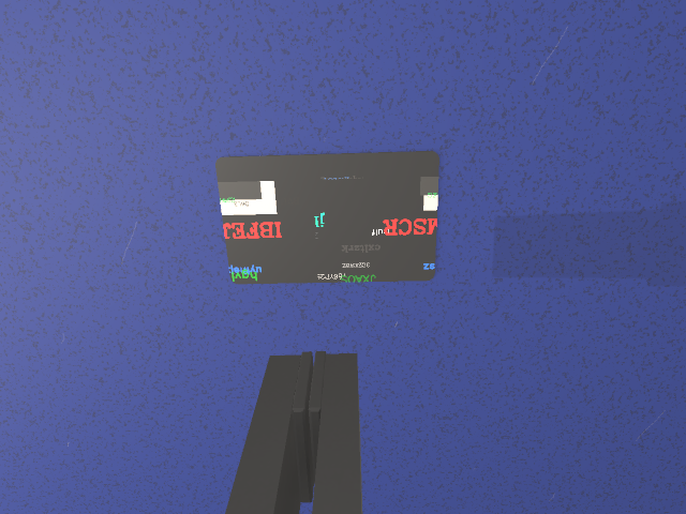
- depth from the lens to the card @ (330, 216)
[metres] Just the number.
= 0.198
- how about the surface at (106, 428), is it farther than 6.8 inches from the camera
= Yep
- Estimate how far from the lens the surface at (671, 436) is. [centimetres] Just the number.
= 23.5
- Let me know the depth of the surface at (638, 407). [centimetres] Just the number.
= 22.9
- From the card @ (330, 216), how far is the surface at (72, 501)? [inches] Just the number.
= 8.4
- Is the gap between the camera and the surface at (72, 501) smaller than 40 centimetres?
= Yep
